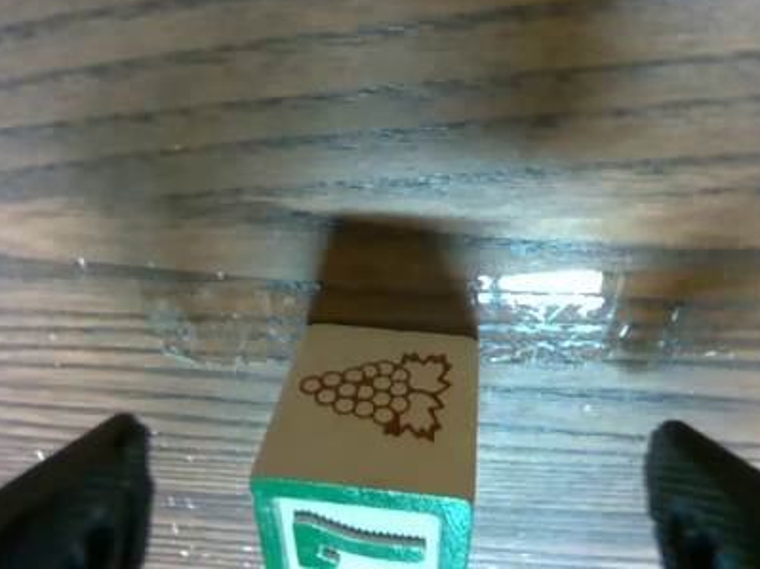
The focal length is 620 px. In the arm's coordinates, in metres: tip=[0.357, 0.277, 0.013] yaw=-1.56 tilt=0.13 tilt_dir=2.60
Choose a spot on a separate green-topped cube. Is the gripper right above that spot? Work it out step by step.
Separate green-topped cube: pixel (362, 484)
Where the gripper would land: (412, 450)
Error right in the picture ≈ -0.005 m
Error up in the picture ≈ 0.010 m (measured in the arm's xy plane; from this camera angle, the point appears below the landing spot)
Picture right, in the arm's axes = (cos(yaw), sin(yaw)) = (cos(-1.56), sin(-1.56)) = (0.011, -1.000)
Picture up, in the arm's axes = (-sin(yaw), cos(yaw)) = (1.000, 0.011)
Move = error right × picture right + error up × picture up = -0.005 × (0.011, -1.000) + 0.010 × (1.000, 0.011) = (0.010, 0.005) m
Target = tip + move = (0.357, 0.277) + (0.010, 0.005) = (0.367, 0.282) m
Distance to move = √(0.010² + 0.005²) = 0.011 m
Lined up (within 0.02 m)? 0.011 < 0.02, so yes
